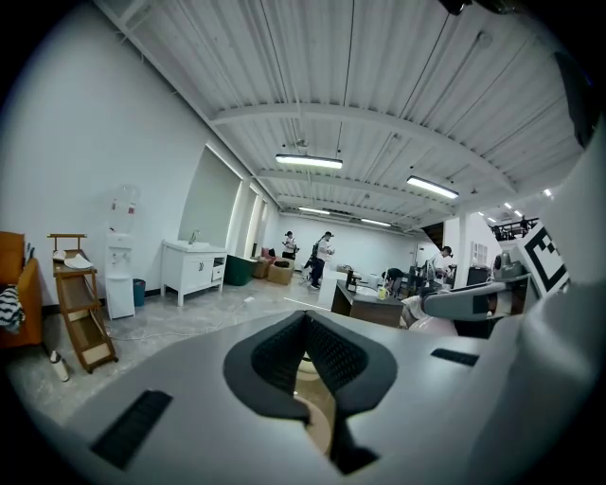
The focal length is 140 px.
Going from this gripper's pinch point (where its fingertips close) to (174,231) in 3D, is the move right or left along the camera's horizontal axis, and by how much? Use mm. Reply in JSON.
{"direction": "left", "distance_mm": 1870}

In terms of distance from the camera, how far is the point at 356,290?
4.183ft

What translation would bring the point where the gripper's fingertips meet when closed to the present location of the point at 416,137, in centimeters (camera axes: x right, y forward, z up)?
(140.1, 114.9, 134.7)

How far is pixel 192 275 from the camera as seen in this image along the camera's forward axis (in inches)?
64.79

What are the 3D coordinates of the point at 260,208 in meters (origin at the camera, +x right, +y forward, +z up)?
(-1.350, 4.526, 1.090)

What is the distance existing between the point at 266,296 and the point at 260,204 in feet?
9.732

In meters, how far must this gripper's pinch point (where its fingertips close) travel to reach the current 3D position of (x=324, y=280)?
2.921

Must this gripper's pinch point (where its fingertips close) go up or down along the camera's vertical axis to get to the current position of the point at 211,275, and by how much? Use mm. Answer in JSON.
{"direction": "down", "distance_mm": 473}

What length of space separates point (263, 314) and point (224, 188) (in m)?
2.620

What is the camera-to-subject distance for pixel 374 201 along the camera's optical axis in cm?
398.7

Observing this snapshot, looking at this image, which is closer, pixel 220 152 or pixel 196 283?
pixel 196 283

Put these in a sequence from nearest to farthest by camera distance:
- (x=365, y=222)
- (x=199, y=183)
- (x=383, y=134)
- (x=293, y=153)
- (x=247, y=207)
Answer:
(x=383, y=134), (x=199, y=183), (x=293, y=153), (x=247, y=207), (x=365, y=222)

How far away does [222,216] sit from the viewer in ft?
9.468

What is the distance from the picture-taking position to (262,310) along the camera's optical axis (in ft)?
6.726

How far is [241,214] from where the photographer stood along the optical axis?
347.5 centimetres

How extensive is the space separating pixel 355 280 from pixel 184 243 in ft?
7.604

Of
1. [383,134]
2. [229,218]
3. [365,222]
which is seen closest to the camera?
[383,134]

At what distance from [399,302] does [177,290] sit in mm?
2473

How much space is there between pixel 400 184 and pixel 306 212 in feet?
10.028

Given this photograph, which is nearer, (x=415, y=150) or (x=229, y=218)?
(x=415, y=150)

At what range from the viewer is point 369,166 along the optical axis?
247.0cm

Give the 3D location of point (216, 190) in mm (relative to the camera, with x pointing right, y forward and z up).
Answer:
(-1712, 2530, 1026)

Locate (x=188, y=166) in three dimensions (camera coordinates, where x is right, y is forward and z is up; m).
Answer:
(-1.698, 1.674, 1.141)

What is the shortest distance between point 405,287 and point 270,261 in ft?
15.488

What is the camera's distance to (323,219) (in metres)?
4.926

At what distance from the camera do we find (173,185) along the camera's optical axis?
151.6 centimetres
